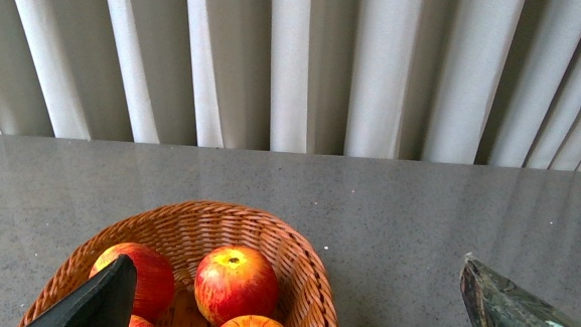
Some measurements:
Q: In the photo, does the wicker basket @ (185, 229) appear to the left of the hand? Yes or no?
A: yes
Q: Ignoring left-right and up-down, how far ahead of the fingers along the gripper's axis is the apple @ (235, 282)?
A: Around 16.3cm forward.
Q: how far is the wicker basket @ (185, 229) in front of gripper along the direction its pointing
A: About 26.9cm, forward only.
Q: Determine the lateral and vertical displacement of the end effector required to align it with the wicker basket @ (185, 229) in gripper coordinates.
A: Move the gripper 8.5cm left and 18.6cm down.
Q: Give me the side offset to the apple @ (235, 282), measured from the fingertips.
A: That's 2.7cm left.
